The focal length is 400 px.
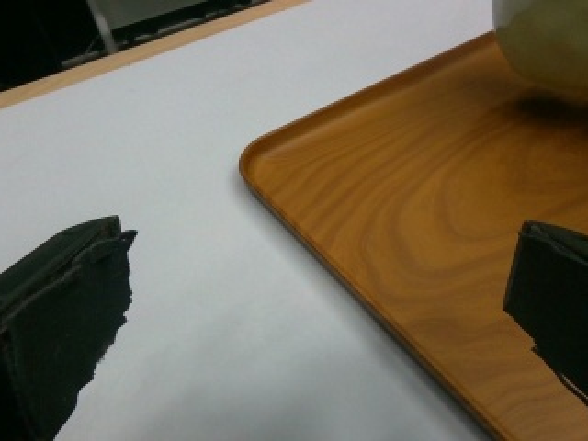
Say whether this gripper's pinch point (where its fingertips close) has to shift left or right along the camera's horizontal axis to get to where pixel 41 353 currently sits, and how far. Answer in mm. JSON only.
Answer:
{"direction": "left", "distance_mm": 46}

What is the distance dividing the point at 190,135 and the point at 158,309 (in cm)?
16.2

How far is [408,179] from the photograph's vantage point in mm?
259

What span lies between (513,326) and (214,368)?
0.459ft

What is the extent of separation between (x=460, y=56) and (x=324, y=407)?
32.5cm

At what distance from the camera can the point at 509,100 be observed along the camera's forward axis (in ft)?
1.02

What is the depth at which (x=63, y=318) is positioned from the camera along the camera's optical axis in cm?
6.7

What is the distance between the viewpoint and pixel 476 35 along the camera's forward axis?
397mm

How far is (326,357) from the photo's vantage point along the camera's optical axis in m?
0.18

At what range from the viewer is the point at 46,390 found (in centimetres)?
6.3

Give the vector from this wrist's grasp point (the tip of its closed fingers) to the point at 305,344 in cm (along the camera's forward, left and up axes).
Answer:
(7.6, 0.0, -5.1)

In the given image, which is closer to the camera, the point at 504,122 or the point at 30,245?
the point at 30,245

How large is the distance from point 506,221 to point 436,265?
0.174 feet

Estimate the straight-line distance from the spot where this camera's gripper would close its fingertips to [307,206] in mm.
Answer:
138

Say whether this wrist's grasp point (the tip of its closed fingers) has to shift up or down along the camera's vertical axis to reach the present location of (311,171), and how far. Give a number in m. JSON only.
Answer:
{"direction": "up", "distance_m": 0.041}

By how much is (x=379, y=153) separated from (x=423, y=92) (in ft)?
0.29

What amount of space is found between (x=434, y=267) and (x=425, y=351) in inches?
2.09

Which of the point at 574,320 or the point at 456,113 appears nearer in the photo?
the point at 574,320

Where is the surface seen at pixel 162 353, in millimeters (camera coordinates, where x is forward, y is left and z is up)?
(192, 64, -65)

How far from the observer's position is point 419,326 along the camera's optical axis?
190 mm

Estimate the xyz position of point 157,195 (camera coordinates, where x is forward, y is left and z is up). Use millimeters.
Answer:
(274, 95, 17)

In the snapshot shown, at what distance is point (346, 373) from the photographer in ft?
0.59

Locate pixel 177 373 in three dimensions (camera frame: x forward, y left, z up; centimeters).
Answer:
(18.5, 5.5, -7.2)

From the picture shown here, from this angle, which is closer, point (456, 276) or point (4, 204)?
point (456, 276)

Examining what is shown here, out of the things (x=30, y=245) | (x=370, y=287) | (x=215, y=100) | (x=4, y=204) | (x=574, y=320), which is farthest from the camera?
(x=215, y=100)

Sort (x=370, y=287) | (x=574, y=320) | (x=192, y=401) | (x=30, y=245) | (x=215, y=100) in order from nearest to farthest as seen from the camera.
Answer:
(x=574, y=320) < (x=192, y=401) < (x=370, y=287) < (x=30, y=245) < (x=215, y=100)

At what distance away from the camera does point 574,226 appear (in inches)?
8.74
